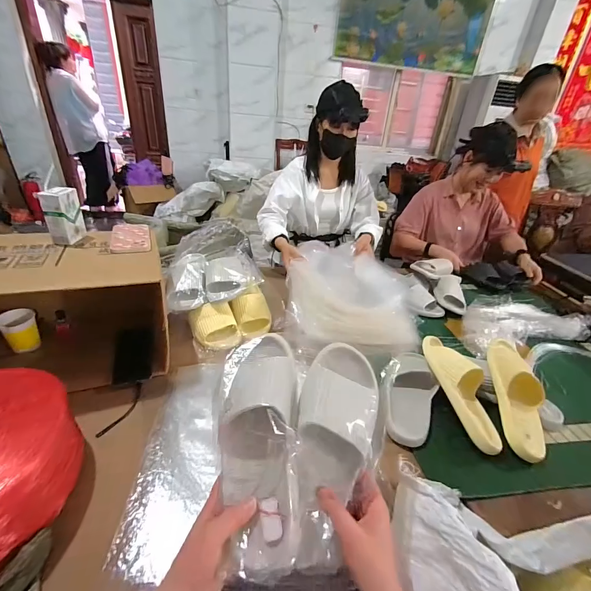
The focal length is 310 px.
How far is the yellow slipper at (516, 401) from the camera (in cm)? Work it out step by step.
Edge pixels: (506, 341), (534, 463)
Actual size across the view ≈ 27.2 cm
Size in pixels = √((534 − 506)² + (463 − 341)²) = 125 px
Depth = focal length × actual size / size in pixels = 310 × 27.2 / 125 = 67.5 cm
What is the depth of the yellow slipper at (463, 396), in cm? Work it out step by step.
Edge pixels: (431, 335), (499, 454)
Actual size across the view ≈ 29.9 cm
Size in pixels = √((499 − 431)² + (454 − 335)²) = 137 px
Depth = focal length × actual size / size in pixels = 310 × 29.9 / 137 = 67.7 cm
